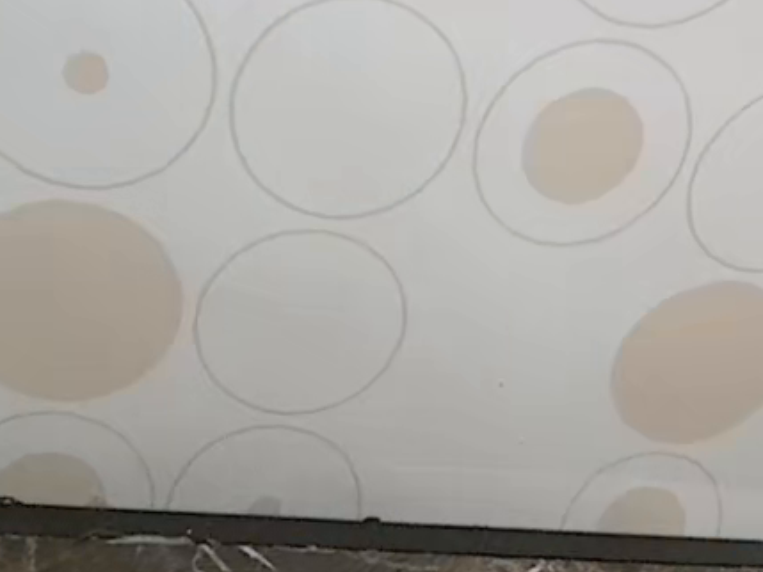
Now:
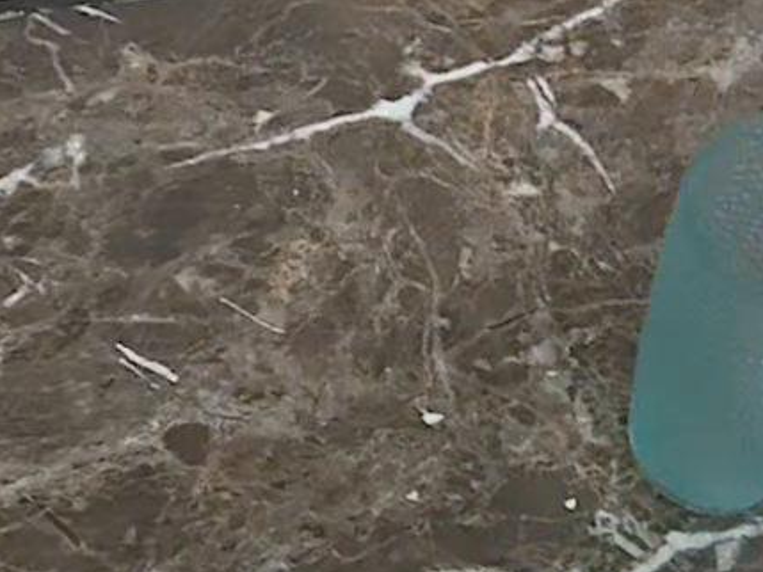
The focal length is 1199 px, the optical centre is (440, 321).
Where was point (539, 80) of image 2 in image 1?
out of view
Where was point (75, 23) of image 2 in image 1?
[236, 563]
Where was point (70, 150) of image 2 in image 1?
out of view
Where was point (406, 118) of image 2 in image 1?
out of view
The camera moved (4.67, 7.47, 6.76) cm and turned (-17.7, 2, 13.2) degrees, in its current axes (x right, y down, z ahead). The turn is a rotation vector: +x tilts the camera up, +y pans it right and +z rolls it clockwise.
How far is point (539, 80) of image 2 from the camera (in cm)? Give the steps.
Match in image 1: out of view, so can't triangulate
Depth ≈ 54.4 cm
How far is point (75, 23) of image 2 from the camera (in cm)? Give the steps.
Match in image 1: (236, 563)
Lens distortion: small, but non-square pixels can throw off triangulation
Depth ≈ 53.0 cm
